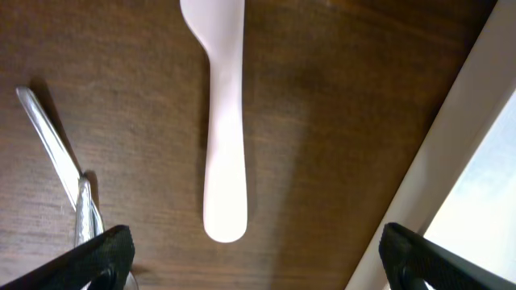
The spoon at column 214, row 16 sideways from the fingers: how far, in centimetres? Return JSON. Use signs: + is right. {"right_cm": -1.6}
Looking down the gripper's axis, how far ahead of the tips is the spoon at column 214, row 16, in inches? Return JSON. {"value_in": 1.4}
